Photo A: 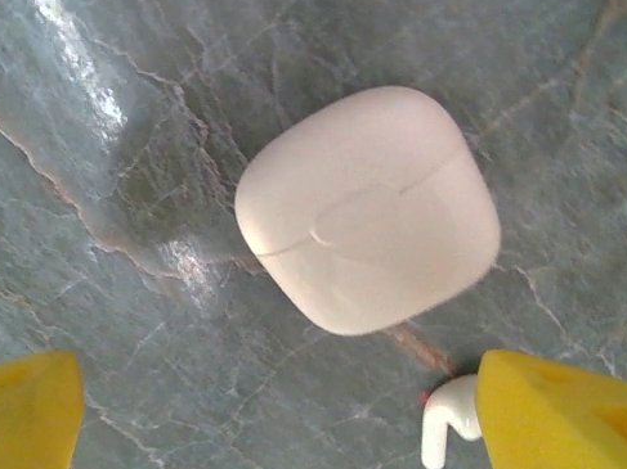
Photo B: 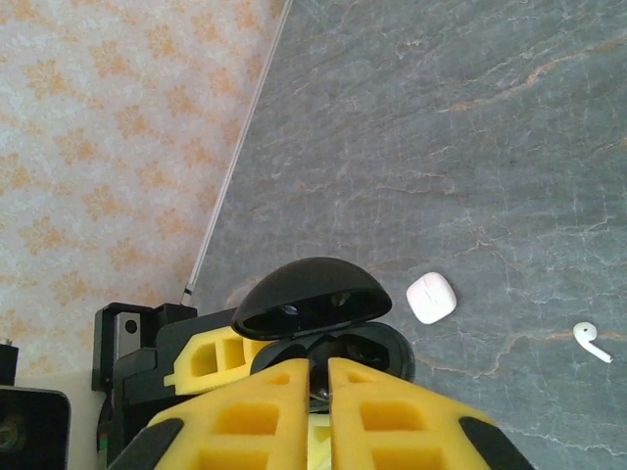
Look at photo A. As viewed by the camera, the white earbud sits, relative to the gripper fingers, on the right.
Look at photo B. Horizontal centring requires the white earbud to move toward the left.
